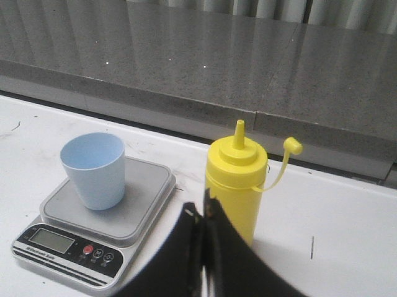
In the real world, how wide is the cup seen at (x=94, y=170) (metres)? 0.065 m
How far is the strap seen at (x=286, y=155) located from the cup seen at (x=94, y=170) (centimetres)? 21.3 cm
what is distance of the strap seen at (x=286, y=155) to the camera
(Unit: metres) 0.241 m
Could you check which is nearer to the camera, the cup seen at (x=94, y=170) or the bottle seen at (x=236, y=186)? the bottle
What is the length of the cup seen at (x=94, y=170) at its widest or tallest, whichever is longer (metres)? 0.099 m
